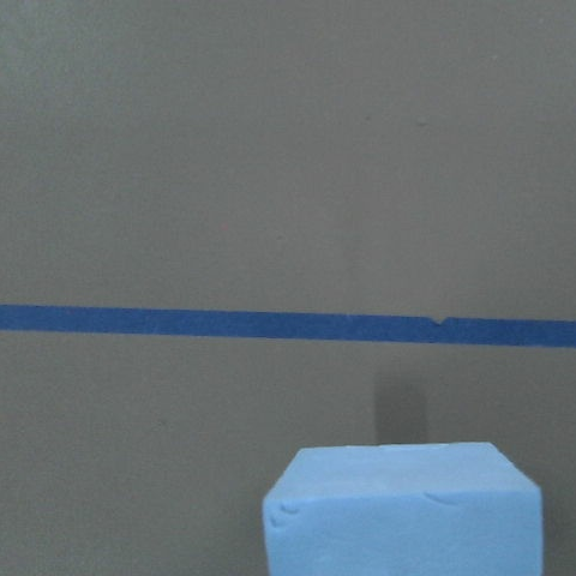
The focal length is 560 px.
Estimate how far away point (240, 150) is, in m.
0.22
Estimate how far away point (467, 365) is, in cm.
21.2
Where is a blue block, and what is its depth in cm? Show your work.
Pixel: (399, 509)
Edges: (263, 509), (540, 509)
Size in pixels = 540 - 263 = 277 px
Physical size ≈ 6.7 cm
Depth = focal length · physical size / size in pixels = 560 · 6.7 / 277 = 13.5 cm
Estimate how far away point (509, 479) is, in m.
0.14
